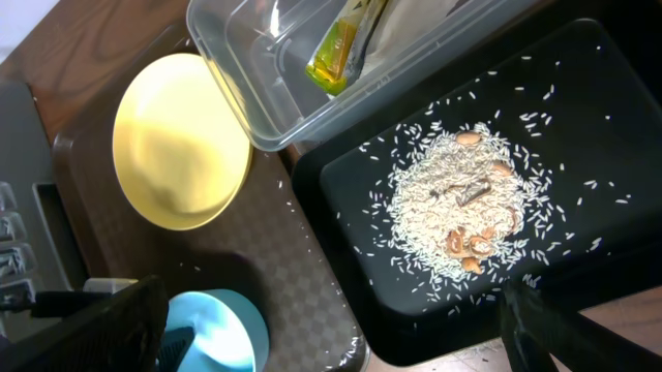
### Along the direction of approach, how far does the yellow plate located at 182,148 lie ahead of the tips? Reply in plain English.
That'd be 28.1 cm.

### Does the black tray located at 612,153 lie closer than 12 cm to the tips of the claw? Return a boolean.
False

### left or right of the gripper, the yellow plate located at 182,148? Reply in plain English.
Left, no doubt.

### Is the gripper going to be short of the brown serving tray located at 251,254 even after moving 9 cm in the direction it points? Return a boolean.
True

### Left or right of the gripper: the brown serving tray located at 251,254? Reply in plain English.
Left, no doubt.

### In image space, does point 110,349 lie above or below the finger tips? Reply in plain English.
Point 110,349 appears below the finger tips in the 2D image.

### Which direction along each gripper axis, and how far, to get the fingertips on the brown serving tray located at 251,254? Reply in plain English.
It's 8.0 cm to the left, 13.8 cm down and 21.1 cm forward in the gripper's frame.

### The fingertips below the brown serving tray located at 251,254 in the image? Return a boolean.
True.

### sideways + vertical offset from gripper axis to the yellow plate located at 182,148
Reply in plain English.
To center the yellow plate located at 182,148 on the tool axis, the gripper moves 16.3 cm to the left and 4.6 cm down.

